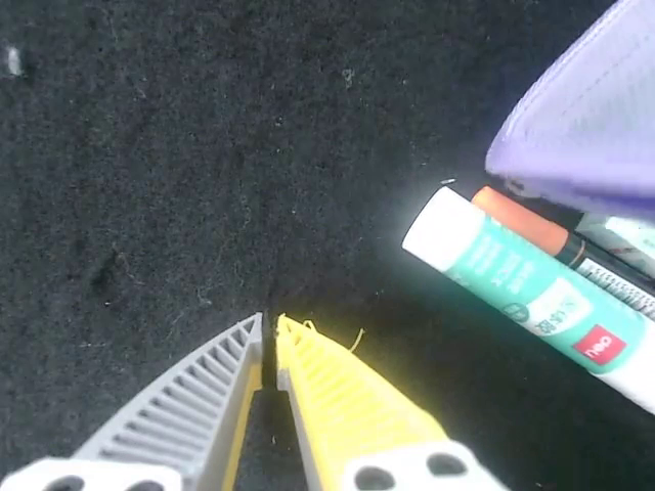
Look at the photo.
camera depth of the spot at (547, 341)	0.132 m
the spot at (178, 454) depth value	0.084 m
straight-line distance the spot at (334, 157) to the spot at (547, 341)	0.082 m
the spot at (318, 436) range from camera	0.090 m
distance camera to the spot at (117, 117)	0.153 m
the spot at (264, 112) depth estimate	0.150 m
depth reading for the spot at (334, 157)	0.148 m
lens-to-spot at (457, 196) distance	0.130 m
